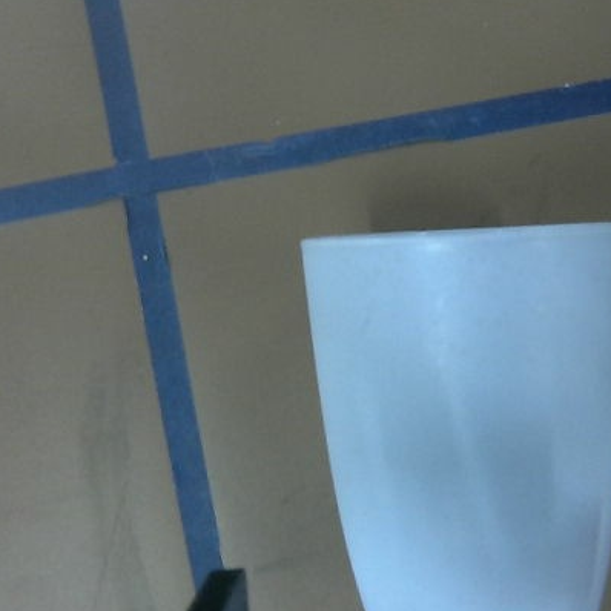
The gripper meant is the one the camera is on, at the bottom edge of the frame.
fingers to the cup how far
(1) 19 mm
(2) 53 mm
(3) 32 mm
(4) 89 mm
(2) 53 mm
